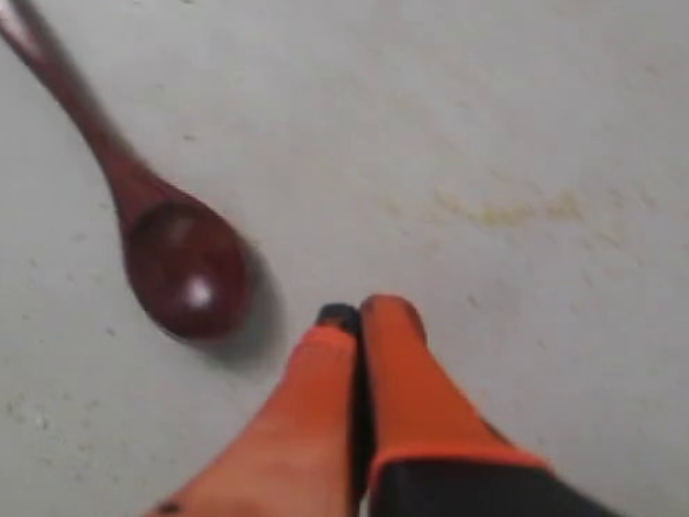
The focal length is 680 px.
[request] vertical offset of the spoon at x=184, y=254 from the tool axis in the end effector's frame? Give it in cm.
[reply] down: 3.1 centimetres
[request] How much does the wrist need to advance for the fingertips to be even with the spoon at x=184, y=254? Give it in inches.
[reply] 4.0 inches
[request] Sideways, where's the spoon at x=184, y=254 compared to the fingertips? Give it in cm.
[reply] left: 5.6 centimetres
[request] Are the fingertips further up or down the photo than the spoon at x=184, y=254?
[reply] down
